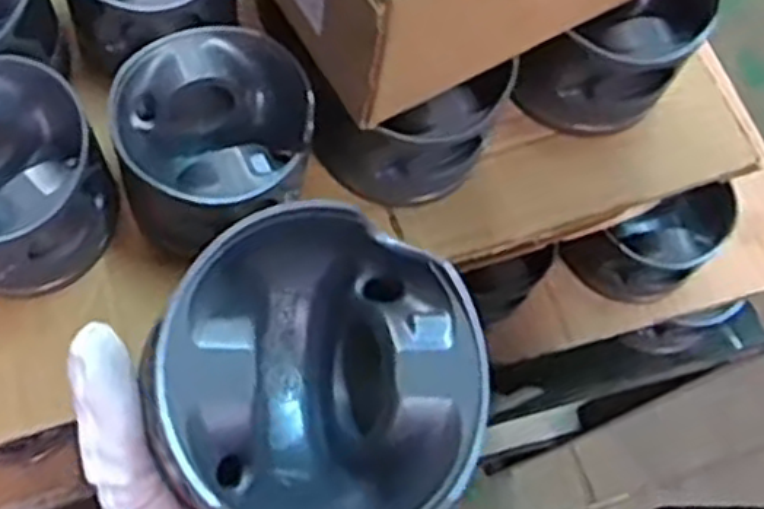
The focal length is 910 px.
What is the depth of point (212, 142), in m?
0.389
